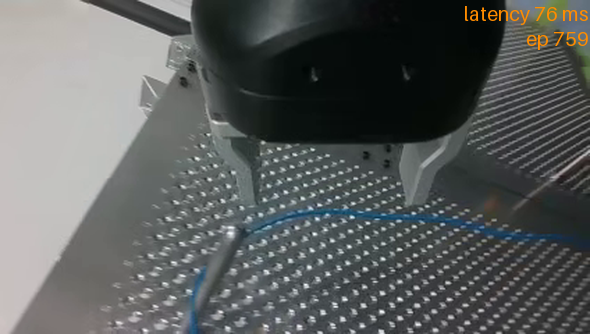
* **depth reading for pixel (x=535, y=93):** 85 cm
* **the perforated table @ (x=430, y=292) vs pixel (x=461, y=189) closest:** the perforated table @ (x=430, y=292)
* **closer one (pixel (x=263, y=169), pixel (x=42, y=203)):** pixel (x=42, y=203)
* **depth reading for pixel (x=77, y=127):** 41 cm
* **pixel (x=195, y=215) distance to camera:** 40 cm
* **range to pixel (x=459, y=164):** 61 cm
